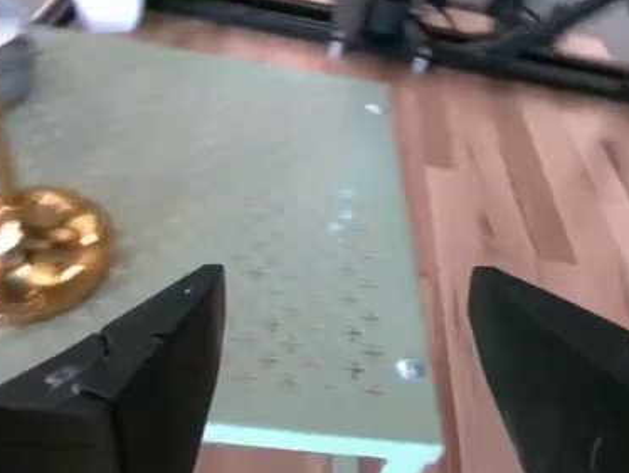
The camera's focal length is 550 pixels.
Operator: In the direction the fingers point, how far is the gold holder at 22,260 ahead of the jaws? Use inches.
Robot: Approximately 3.3 in.
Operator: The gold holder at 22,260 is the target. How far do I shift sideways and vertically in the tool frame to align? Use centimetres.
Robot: Move 11.3 cm to the left and 3.1 cm down.
